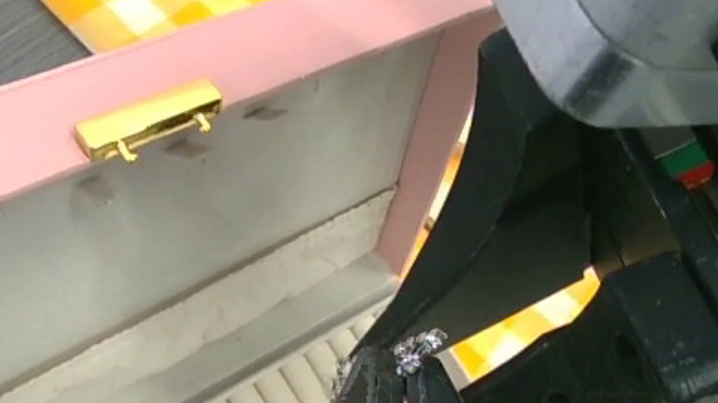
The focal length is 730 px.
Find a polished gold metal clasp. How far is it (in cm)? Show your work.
Pixel: (115, 135)
Edge pixels: (83, 150), (222, 99)
Apparent span = sqrt((222 - 83)**2 + (150 - 99)**2) = 148 px
Physical span ~ 3.2 cm
Distance from the camera = focal length * physical span / apparent span = 730 * 3.2 / 148 = 15.8 cm
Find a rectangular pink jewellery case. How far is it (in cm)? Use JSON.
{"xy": [54, 319], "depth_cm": 23.0}
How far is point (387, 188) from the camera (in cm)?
31.2
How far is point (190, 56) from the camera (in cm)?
17.3
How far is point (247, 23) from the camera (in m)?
0.182
